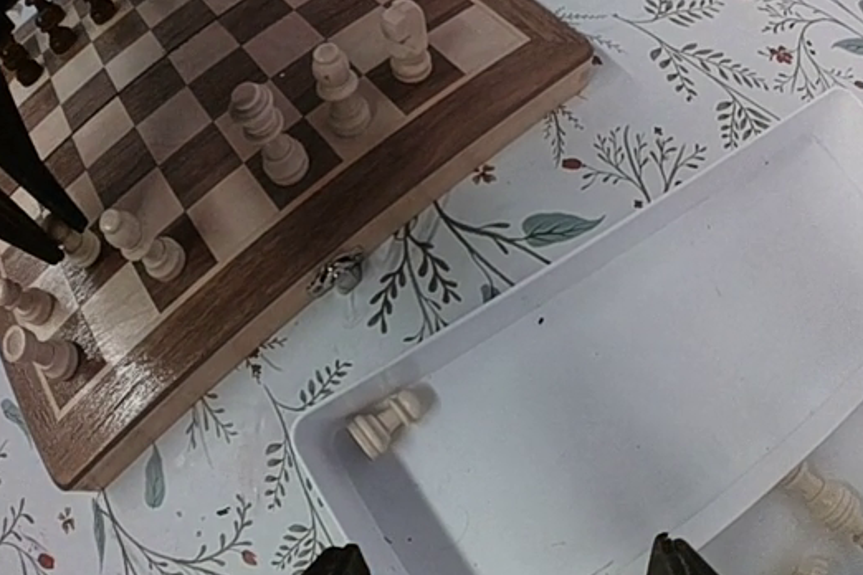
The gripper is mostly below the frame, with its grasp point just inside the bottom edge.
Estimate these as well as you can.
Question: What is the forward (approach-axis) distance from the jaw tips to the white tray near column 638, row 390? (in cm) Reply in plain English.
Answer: Measured along the approach axis, the fingertips are short of the white tray near column 638, row 390 by 10.3 centimeters.

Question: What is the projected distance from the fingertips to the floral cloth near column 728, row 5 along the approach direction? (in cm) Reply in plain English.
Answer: Along where the gripper points, the separation between its tips and the floral cloth near column 728, row 5 is 24.7 centimeters.

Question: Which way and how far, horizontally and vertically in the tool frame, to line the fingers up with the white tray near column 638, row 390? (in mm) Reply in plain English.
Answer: In the gripper frame, pointing the fingers straight at the white tray near column 638, row 390 calls for a shift of 51 millimeters to the right and 34 millimeters down.

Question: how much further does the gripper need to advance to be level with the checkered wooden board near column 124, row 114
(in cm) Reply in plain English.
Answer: The remaining forward travel before the fingers are even with the checkered wooden board near column 124, row 114 is 16.7 centimeters.

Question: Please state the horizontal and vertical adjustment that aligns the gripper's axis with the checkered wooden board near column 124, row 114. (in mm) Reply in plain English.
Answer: The alignment correction needed for the checkered wooden board near column 124, row 114 in the end effector's frame is 173 millimeters to the left and 66 millimeters up.

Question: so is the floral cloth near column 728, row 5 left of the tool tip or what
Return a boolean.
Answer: False

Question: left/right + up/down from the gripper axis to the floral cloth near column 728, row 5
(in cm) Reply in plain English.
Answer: To line the gripper up with the floral cloth near column 728, row 5 in its own frame, it should move 12.8 centimeters to the right and 11.2 centimeters up.

